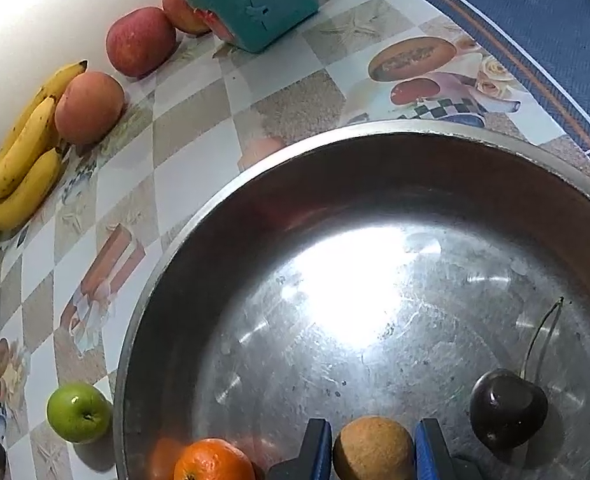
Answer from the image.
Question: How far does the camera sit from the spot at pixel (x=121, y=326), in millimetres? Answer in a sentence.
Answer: The spot at pixel (x=121, y=326) is at a depth of 226mm.

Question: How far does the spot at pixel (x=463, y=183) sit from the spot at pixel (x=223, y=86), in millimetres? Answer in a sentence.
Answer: The 3D distance between the spot at pixel (x=223, y=86) and the spot at pixel (x=463, y=183) comes to 206mm.

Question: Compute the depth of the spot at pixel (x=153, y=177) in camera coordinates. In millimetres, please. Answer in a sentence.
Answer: Along the camera's viewing axis, the spot at pixel (x=153, y=177) is 268mm out.

